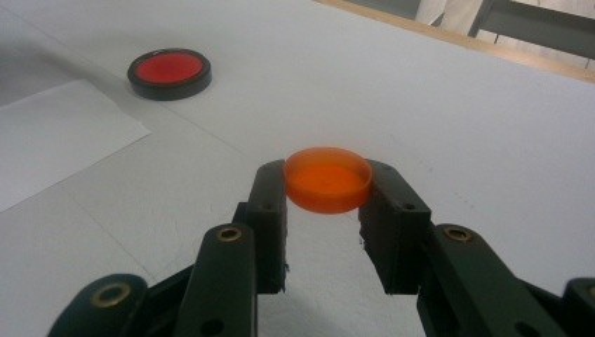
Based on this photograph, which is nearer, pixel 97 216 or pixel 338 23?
pixel 97 216

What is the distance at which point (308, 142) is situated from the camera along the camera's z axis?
222mm

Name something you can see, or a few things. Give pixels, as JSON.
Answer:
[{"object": "shallow orange cap", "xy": [327, 180]}]

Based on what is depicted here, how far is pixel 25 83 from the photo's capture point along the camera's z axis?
25.5 cm

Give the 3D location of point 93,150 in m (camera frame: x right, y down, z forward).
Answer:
(-0.138, -0.012, 0.205)

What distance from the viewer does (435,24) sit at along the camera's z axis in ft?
5.953

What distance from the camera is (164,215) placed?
6.80 inches

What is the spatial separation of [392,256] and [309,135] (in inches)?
6.36

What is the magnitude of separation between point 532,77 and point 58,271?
1.367 ft

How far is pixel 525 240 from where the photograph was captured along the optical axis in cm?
17.4

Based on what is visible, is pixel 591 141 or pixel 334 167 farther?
pixel 591 141

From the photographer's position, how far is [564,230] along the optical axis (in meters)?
0.180

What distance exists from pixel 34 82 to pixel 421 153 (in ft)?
1.058

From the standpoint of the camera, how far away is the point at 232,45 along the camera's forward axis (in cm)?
32.4

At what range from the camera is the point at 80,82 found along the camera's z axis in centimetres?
26.2

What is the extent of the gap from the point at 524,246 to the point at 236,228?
0.579 ft

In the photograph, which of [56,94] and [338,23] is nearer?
[56,94]

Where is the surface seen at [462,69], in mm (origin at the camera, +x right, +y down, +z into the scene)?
(171, -102, 313)
